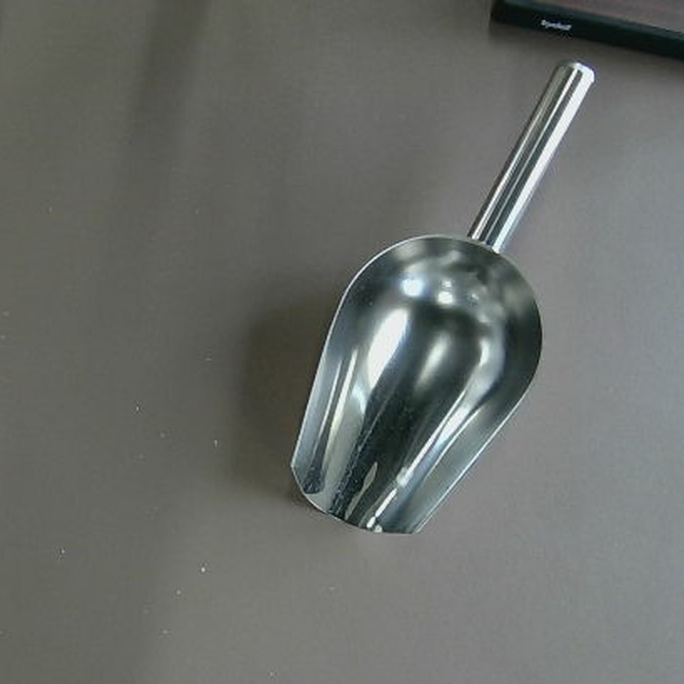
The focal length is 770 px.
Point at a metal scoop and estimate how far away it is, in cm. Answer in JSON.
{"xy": [432, 349], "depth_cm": 37.5}
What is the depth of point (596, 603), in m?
0.389
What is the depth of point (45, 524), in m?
0.386
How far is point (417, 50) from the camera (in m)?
0.411
